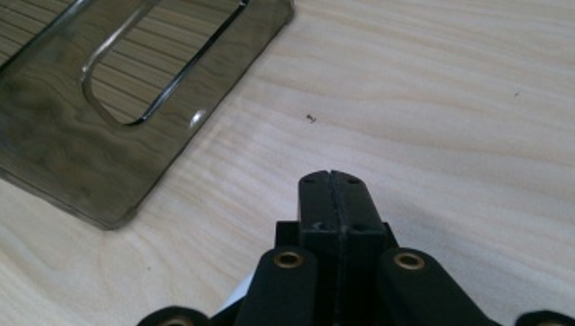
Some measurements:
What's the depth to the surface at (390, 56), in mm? The surface at (390, 56) sits about 175 mm away.
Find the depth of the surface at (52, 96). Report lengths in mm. Looks like 107 mm.
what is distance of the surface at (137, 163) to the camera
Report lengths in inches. Estimated at 5.8 in.
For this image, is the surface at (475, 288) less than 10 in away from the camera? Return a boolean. true
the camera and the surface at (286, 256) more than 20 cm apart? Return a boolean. false
